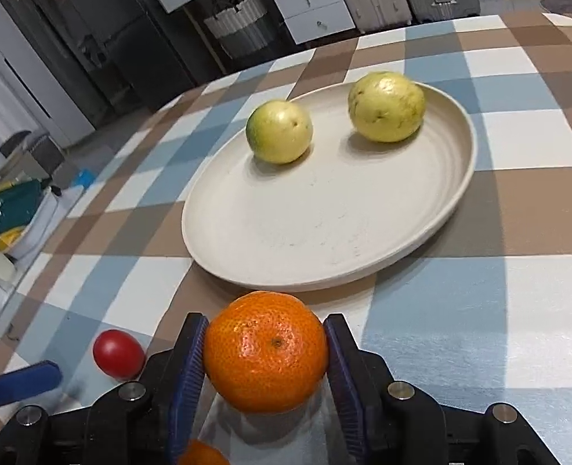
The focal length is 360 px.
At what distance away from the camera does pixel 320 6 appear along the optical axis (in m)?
1.468

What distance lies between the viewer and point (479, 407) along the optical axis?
0.097 metres

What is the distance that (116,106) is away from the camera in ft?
7.691

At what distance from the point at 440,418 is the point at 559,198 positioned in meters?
0.132

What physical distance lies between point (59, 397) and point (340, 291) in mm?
192

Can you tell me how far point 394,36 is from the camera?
0.350m

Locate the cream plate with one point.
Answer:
(370, 259)

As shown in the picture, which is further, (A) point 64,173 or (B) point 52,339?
(A) point 64,173

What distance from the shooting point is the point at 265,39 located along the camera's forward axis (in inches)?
66.69

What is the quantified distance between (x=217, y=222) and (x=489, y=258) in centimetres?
15.7

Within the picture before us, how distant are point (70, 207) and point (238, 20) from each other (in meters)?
1.379

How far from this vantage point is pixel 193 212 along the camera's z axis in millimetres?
217

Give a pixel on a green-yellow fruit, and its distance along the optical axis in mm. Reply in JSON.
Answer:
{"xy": [278, 132], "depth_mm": 216}

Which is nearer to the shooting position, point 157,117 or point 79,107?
point 157,117

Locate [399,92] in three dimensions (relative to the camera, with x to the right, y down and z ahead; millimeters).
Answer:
(64, -78, 182)

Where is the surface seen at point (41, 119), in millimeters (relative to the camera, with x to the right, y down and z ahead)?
(-2127, -1006, 2480)

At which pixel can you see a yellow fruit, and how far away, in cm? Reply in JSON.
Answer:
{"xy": [387, 107], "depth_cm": 18.3}

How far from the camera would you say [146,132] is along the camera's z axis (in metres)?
0.467

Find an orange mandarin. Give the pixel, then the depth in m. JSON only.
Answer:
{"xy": [267, 359], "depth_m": 0.094}

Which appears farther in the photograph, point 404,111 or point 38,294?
point 38,294

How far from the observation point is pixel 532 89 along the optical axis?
0.633ft
